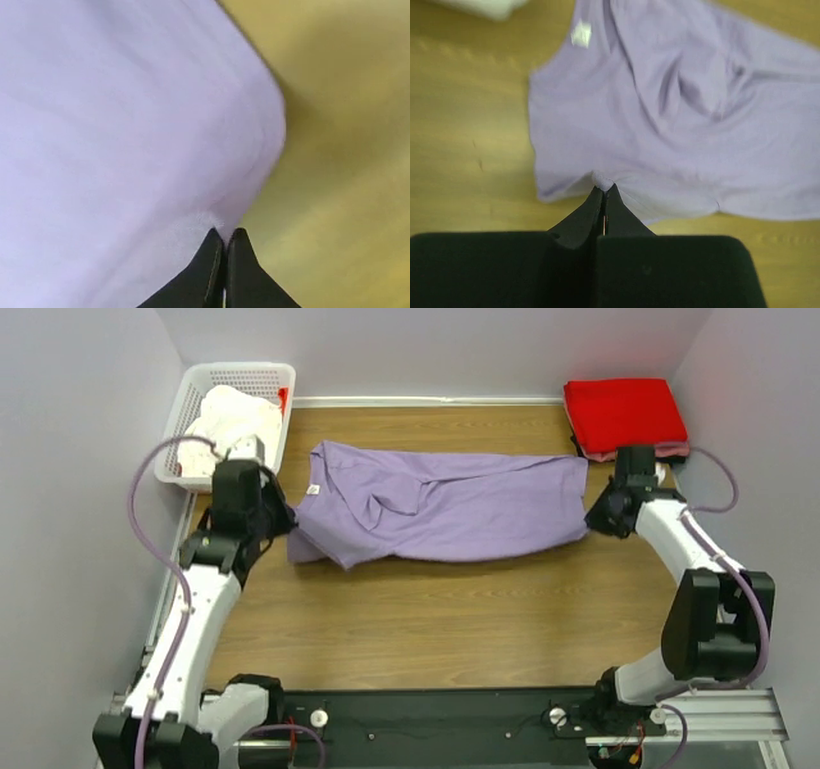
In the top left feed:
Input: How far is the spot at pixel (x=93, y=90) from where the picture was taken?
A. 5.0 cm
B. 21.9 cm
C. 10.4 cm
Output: B. 21.9 cm
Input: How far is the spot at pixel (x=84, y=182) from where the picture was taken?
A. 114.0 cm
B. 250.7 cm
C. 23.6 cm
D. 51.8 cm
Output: C. 23.6 cm
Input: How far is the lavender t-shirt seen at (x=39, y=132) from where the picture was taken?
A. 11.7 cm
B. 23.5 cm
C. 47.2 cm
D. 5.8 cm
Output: B. 23.5 cm
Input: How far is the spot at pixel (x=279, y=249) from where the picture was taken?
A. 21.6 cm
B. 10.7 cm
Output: A. 21.6 cm
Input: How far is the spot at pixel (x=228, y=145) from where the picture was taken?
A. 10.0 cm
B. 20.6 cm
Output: B. 20.6 cm
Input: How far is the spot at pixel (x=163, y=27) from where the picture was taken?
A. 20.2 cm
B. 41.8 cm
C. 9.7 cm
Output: A. 20.2 cm
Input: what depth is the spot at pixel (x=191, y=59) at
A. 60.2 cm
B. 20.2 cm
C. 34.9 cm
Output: B. 20.2 cm
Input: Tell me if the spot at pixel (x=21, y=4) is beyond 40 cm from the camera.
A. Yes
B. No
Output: B. No
